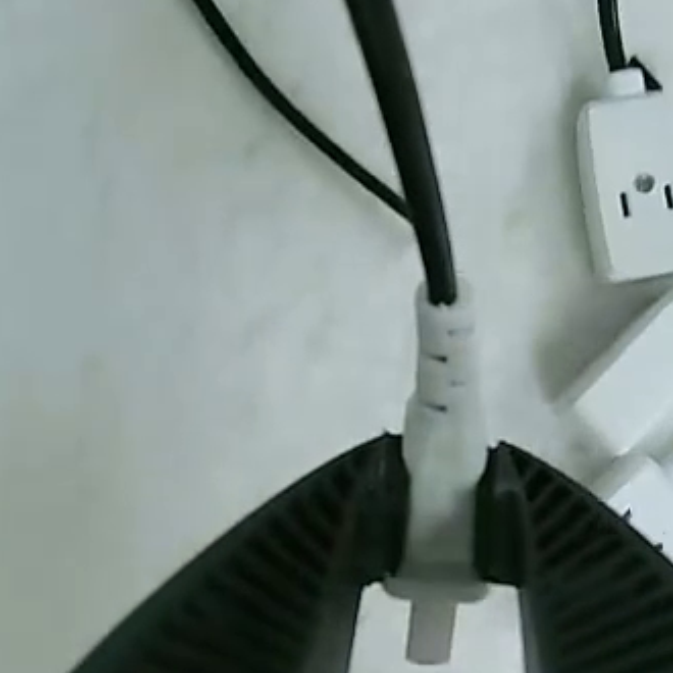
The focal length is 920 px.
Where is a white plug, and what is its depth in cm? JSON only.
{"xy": [645, 221], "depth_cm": 25.0}
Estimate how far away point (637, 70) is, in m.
0.259
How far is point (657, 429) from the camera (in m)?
0.263
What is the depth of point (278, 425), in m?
0.265
